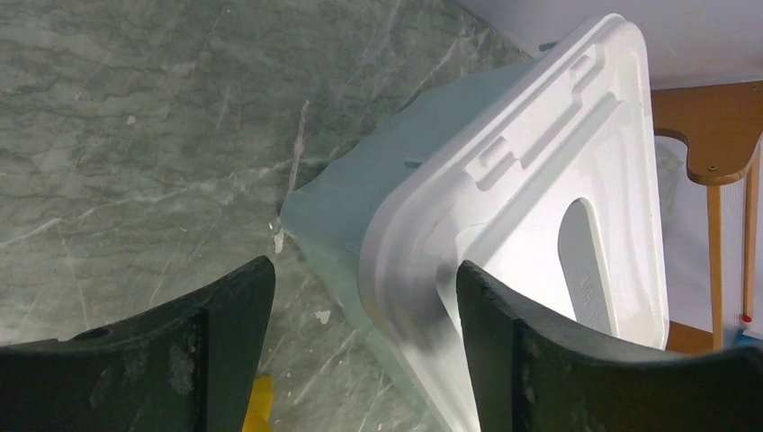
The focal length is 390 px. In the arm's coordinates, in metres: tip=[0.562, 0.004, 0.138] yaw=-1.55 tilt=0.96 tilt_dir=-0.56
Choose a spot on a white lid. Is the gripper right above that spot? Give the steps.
White lid: pixel (554, 150)
Going straight down, the gripper lands at: (364, 264)
Offset right in the image ≈ 0.083 m
Offset up in the image ≈ 0.044 m
Image right, in the arm's axes = (cos(yaw), sin(yaw)) = (cos(-1.55), sin(-1.55)) = (0.021, -1.000)
Image up, in the arm's axes = (-sin(yaw), cos(yaw)) = (1.000, 0.021)
Move = offset right · image right + offset up · image up = 0.083 · (0.021, -1.000) + 0.044 · (1.000, 0.021) = (0.046, -0.082) m
New position = tip + move = (0.562, 0.004) + (0.046, -0.082) = (0.608, -0.078) m
Distance to move = √(0.046² + (-0.082)²) = 0.094 m
Lined up (within 0.02 m)? 0.094 ≥ 0.02, so no
